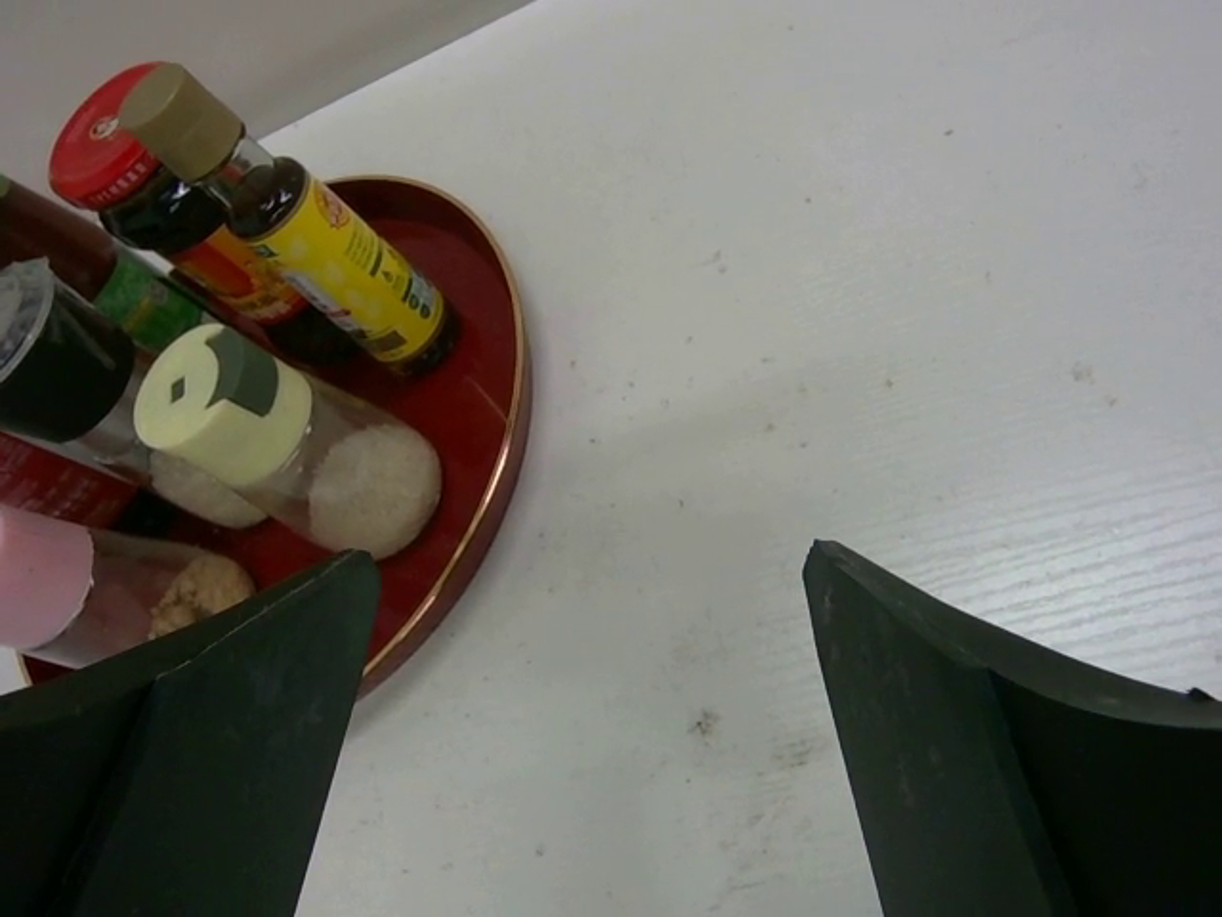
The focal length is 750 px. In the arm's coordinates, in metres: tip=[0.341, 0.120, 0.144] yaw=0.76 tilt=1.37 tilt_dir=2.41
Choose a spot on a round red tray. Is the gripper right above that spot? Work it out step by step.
Round red tray: at (468, 405)
Spot straight below the gripper: (745, 679)
Gap right in the image ≈ -0.110 m
Gap up in the image ≈ 0.127 m
Image right, in the arm's axes = (cos(yaw), sin(yaw)) = (cos(0.76), sin(0.76)) = (0.725, 0.689)
Image up, in the arm's axes = (-sin(yaw), cos(yaw)) = (-0.689, 0.725)
Move = gap right × image right + gap up × image up = -0.110 × (0.725, 0.689) + 0.127 × (-0.689, 0.725) = (-0.167, 0.016) m
Goal = tip + move = (0.341, 0.120) + (-0.167, 0.016) = (0.174, 0.136) m
Length of the move = √((-0.167)² + 0.016²) = 0.168 m
Lined up (within 0.02 m)? 0.168 ≥ 0.02, so no
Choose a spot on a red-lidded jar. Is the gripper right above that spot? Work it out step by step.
Red-lidded jar: at (104, 172)
Spot straight below the gripper: (745, 679)
Gap right in the image ≈ -0.183 m
Gap up in the image ≈ 0.169 m
Image right, in the arm's axes = (cos(yaw), sin(yaw)) = (cos(0.76), sin(0.76)) = (0.725, 0.689)
Image up, in the arm's axes = (-sin(yaw), cos(yaw)) = (-0.689, 0.725)
Move = gap right × image right + gap up × image up = -0.183 × (0.725, 0.689) + 0.169 × (-0.689, 0.725) = (-0.249, -0.004) m
Goal = tip + move = (0.341, 0.120) + (-0.249, -0.004) = (0.092, 0.116) m
Length of the move = √((-0.249)² + (-0.004)²) = 0.249 m
Lined up (within 0.02 m)? 0.249 ≥ 0.02, so no
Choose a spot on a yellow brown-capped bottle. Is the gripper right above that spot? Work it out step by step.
Yellow brown-capped bottle: at (287, 214)
Spot straight below the gripper: (745, 679)
Gap right in the image ≈ -0.126 m
Gap up in the image ≈ 0.155 m
Image right, in the arm's axes = (cos(yaw), sin(yaw)) = (cos(0.76), sin(0.76)) = (0.725, 0.689)
Image up, in the arm's axes = (-sin(yaw), cos(yaw)) = (-0.689, 0.725)
Move = gap right × image right + gap up × image up = -0.126 × (0.725, 0.689) + 0.155 × (-0.689, 0.725) = (-0.198, 0.026) m
Goal = tip + move = (0.341, 0.120) + (-0.198, 0.026) = (0.143, 0.146) m
Length of the move = √((-0.198)² + 0.026²) = 0.200 m
Lined up (within 0.02 m)? 0.200 ≥ 0.02, so no
